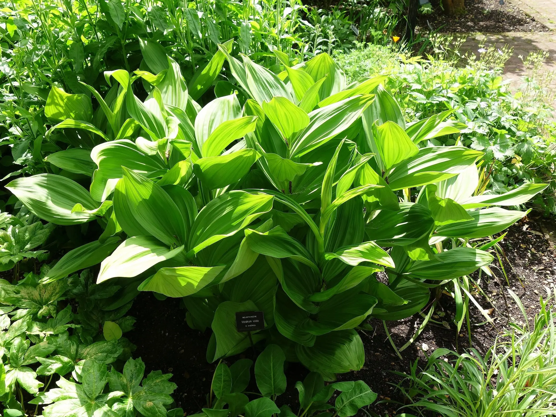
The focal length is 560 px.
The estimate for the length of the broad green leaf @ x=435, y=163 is 0.27 metres.
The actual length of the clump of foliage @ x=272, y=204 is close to 1.36 metres.
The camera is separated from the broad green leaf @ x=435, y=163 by 1.57 metres.
